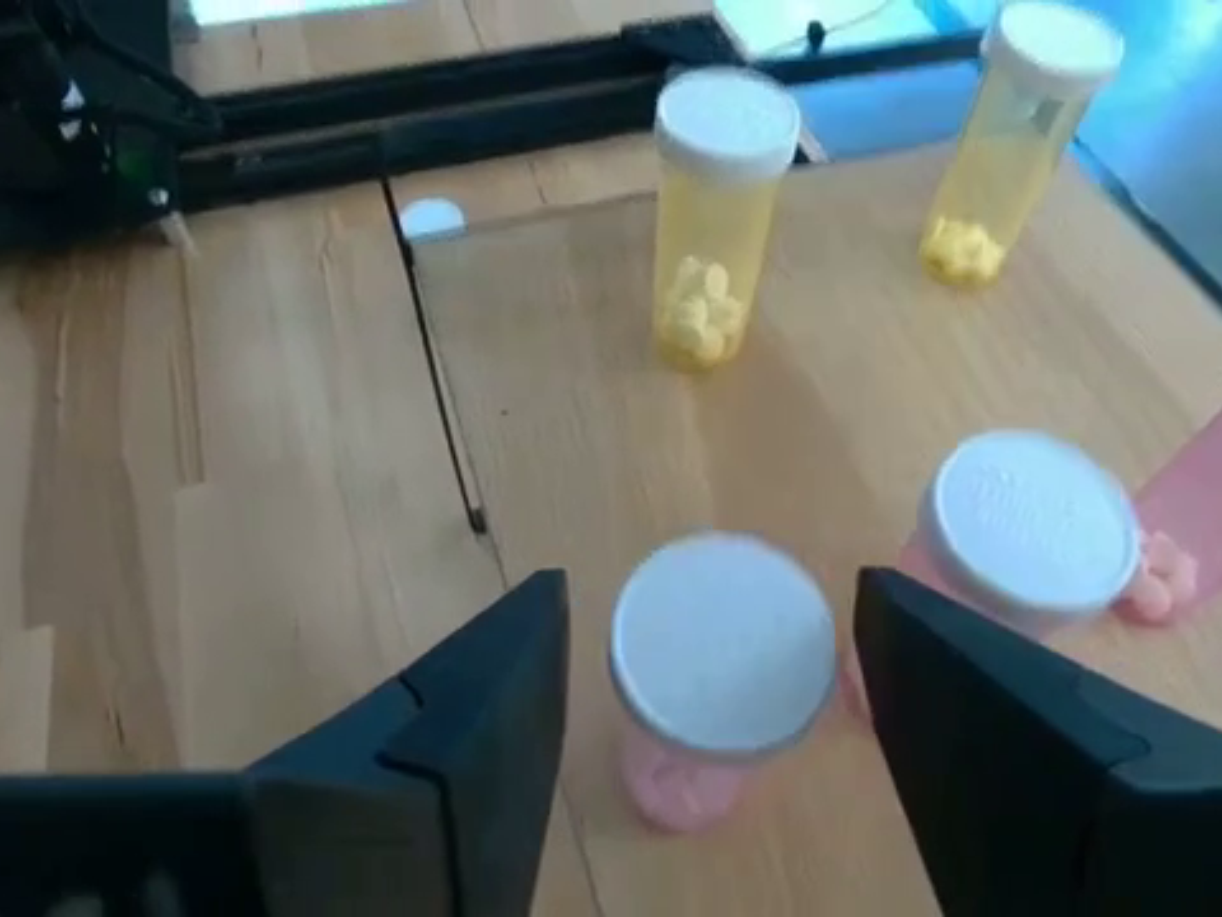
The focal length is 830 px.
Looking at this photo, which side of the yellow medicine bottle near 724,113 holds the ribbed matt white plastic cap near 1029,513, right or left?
right
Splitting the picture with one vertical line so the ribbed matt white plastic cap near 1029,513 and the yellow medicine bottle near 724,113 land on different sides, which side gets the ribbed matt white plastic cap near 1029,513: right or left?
right
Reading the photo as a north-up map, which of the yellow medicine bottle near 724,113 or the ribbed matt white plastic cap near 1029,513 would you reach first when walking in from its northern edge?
the yellow medicine bottle
